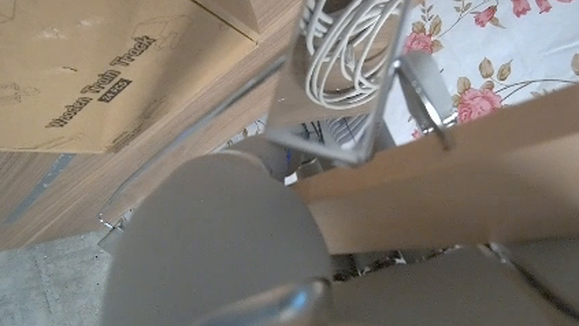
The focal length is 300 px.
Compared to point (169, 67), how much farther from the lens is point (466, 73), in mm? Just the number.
163
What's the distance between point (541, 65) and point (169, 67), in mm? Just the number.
423
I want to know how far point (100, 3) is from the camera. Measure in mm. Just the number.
178
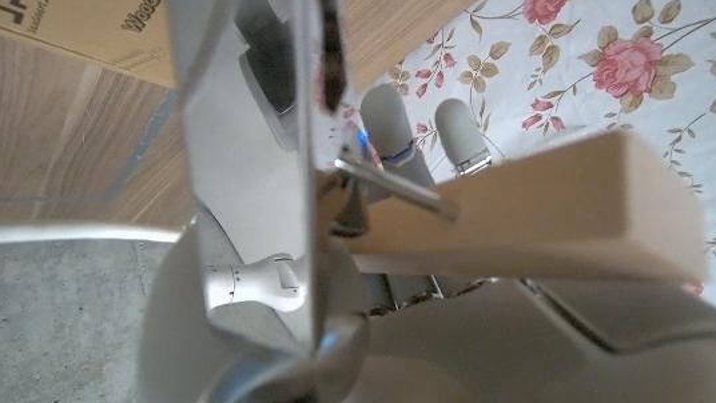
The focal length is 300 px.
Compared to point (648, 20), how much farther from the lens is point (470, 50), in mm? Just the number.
107
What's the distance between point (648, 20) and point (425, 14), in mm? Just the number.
237
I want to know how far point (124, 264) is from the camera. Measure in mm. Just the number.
726
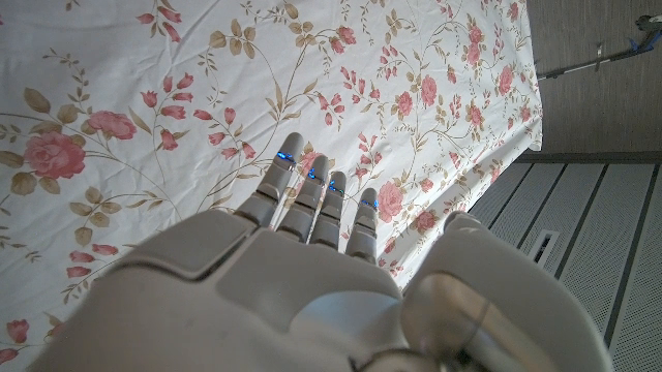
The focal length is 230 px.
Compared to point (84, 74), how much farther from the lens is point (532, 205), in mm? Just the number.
1283
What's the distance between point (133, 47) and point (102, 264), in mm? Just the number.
265
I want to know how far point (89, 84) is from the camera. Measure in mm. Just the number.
279
